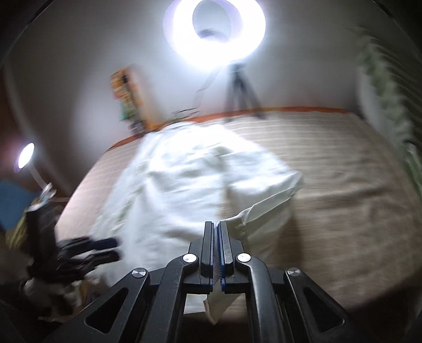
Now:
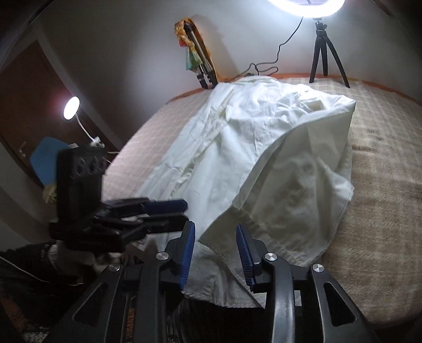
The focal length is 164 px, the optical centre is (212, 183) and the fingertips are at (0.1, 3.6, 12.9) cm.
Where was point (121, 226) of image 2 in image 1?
[79, 262]
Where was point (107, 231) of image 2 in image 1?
[69, 266]
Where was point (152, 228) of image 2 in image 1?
[100, 261]
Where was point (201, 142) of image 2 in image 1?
[130, 193]
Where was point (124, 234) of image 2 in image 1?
[84, 267]
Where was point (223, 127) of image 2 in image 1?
[145, 179]
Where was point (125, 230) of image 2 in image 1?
[84, 264]
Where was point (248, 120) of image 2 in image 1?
[164, 172]
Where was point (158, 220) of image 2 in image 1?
[103, 254]
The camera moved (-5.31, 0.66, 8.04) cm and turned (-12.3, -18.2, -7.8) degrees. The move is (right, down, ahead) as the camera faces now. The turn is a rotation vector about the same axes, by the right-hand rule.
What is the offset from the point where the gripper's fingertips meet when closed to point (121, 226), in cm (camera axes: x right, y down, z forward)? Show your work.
In image 1: (79, 262)
Lens distortion: too large to triangulate
Depth ≈ 11.9 cm
Right of the camera ≈ -7.7 cm
Down from the camera ≈ 3.7 cm
From the fingertips = (right, down, depth) − fingertips = (-7.7, 3.7, 11.9) − (0.1, 3.6, 12.9) = (-7.8, 0.1, -1.0) cm
Between the fingers? no
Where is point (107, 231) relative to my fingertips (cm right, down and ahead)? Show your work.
In image 1: (69, 266)
Lens distortion: too large to triangulate
Depth ≈ 11.2 cm
Right of the camera ≈ -8.8 cm
Down from the camera ≈ 4.0 cm
From the fingertips = (right, down, depth) − fingertips = (-8.8, 4.0, 11.2) − (0.1, 3.6, 12.9) = (-8.9, 0.4, -1.7) cm
Between the fingers? no
